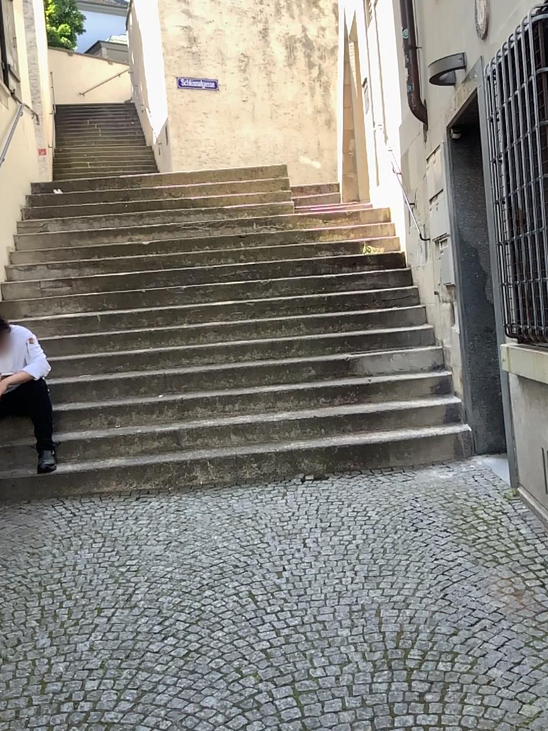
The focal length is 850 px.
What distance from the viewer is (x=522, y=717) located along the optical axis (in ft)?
8.24

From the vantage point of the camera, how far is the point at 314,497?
16.1ft

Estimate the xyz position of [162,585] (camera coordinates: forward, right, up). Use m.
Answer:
(3.78, -0.49, -0.97)

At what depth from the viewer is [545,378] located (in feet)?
11.8

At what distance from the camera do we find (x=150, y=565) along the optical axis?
159 inches

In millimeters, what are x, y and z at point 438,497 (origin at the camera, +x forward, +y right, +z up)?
(4663, 893, -720)

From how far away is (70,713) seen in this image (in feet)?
9.14

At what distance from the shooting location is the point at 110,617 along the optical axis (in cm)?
350

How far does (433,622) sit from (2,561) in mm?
2184

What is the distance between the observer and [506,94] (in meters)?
3.67

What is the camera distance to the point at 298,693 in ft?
9.12

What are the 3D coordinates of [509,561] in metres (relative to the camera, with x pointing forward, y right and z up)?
(3.65, 1.01, -0.84)

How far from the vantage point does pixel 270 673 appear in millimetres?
2925
